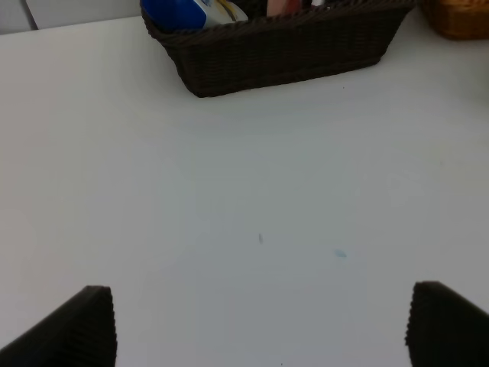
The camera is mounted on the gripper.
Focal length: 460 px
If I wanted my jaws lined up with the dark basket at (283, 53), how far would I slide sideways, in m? right: 0.036 meters
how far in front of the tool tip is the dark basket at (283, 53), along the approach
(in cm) 41.0 centimeters
